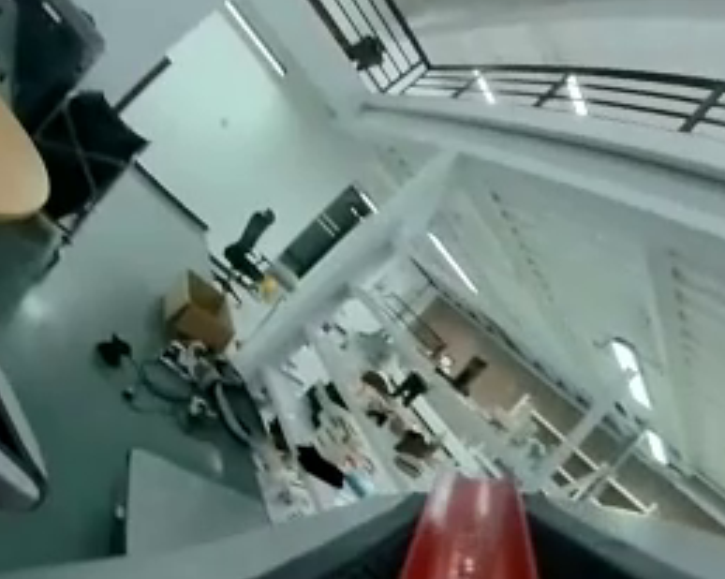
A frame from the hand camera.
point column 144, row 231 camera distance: 4.24 m
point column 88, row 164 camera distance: 2.30 m
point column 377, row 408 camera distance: 2.25 m
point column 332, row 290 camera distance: 3.04 m
